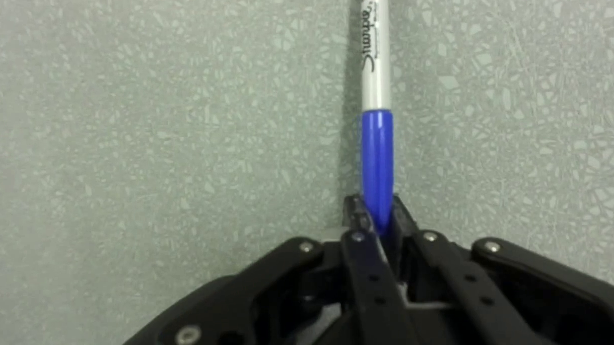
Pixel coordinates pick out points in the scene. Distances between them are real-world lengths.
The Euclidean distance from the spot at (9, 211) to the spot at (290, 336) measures 27.7 cm.
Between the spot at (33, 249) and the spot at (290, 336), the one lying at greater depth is the spot at (33, 249).
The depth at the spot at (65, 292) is 28.4 cm.
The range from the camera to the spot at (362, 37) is 16.1 cm.
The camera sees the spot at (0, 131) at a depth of 25.9 cm.
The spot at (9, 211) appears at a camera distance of 27.8 cm.
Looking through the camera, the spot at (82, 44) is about 22.0 cm away.
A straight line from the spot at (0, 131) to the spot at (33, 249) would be 9.1 cm long.
